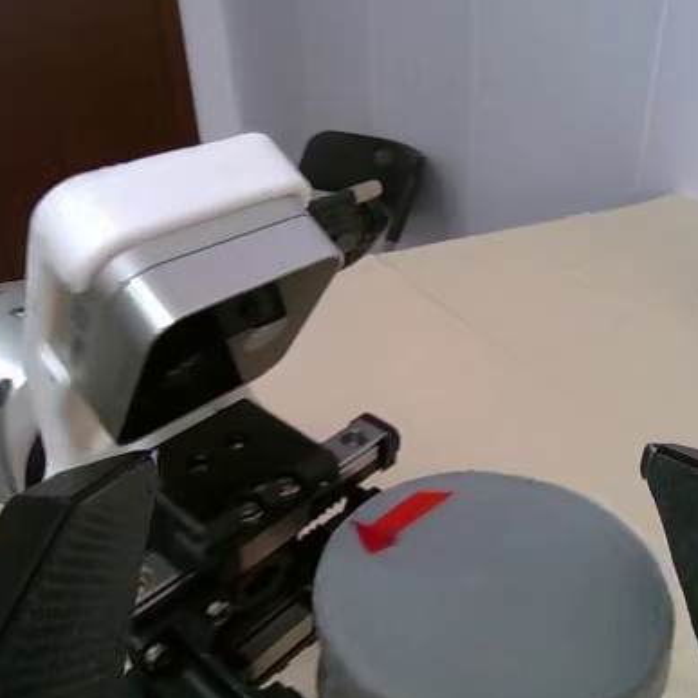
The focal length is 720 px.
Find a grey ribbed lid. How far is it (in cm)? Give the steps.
Location: (496, 642)
Edge pixels: (318, 624), (671, 624)
Size in pixels = 671 - 318 = 353 px
True size ≈ 4.9 cm
Distance = focal length * true size / size in pixels = 720 * 4.9 / 353 = 10.0 cm
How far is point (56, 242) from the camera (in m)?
0.103
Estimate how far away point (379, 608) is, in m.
0.100
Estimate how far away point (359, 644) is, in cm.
9.5
